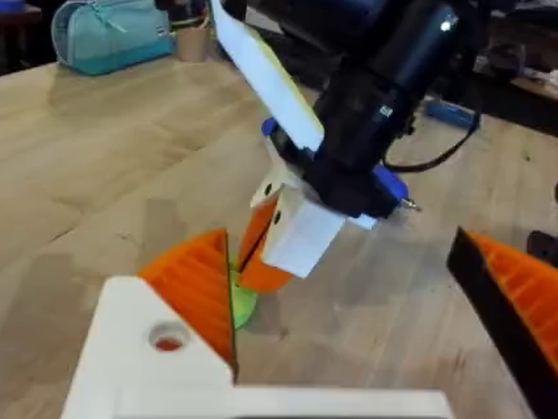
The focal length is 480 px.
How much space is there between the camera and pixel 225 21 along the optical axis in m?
0.257

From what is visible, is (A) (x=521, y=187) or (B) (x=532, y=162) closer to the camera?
(A) (x=521, y=187)

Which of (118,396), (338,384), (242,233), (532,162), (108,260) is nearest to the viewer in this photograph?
(118,396)

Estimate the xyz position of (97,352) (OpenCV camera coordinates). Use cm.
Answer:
(-3.8, 3.0, 9.7)

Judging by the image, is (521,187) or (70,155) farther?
(521,187)

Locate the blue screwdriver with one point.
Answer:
[389,187]

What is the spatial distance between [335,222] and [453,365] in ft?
0.568

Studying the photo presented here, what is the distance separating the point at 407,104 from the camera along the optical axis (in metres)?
0.288

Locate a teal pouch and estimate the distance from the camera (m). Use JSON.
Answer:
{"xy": [110, 33], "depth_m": 0.707}

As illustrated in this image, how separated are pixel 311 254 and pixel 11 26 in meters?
1.585

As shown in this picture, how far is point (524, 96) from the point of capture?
1.109 metres

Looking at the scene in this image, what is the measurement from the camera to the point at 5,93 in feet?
1.943

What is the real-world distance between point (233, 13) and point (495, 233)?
42.7 centimetres

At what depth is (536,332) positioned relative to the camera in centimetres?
12.5

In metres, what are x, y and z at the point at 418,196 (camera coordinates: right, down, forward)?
(0.167, -0.016, 0.599)

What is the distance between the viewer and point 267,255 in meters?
0.309

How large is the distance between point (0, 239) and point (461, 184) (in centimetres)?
54.6

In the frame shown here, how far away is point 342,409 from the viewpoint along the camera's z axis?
0.085 metres

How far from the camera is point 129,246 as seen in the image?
0.407 meters
